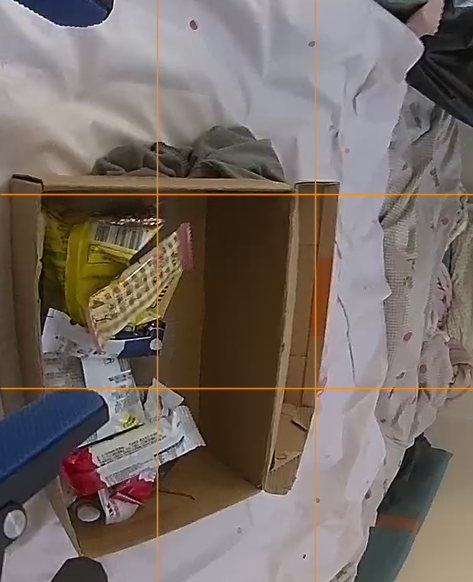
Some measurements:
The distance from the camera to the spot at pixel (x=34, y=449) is 3.2 inches.
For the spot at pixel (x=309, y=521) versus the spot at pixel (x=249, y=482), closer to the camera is the spot at pixel (x=249, y=482).
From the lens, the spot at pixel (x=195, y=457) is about 16.3 inches away.
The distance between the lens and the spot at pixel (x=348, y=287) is 30.7 inches.
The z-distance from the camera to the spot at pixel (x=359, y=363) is 33.7 inches.
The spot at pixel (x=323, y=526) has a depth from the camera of 30.1 inches.
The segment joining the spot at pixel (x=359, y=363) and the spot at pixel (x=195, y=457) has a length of 20.9 inches.
